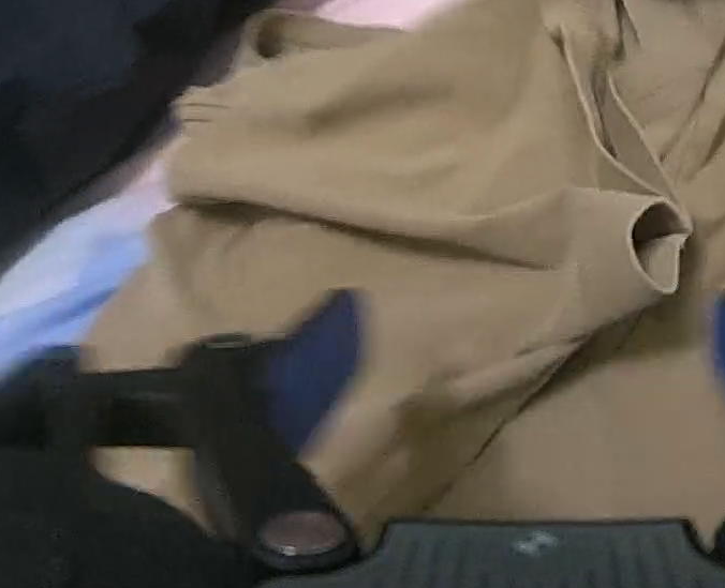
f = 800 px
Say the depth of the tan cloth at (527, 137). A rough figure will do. 221 millimeters
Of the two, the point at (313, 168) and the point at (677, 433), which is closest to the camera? the point at (677, 433)
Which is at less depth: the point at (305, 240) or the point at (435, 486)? the point at (435, 486)
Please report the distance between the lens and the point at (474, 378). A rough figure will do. 192 millimeters
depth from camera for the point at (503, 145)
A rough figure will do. 225 millimeters
